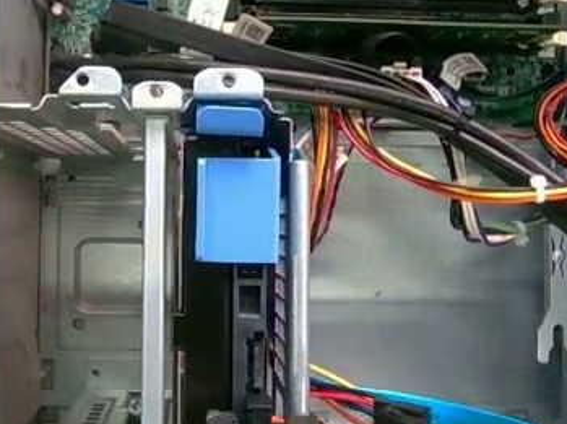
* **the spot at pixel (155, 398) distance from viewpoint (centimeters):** 15.9
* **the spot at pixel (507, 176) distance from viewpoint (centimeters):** 24.8
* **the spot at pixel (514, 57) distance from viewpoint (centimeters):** 31.9
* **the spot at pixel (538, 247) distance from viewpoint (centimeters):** 33.6
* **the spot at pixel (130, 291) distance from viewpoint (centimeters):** 30.5
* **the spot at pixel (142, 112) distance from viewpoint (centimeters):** 15.9
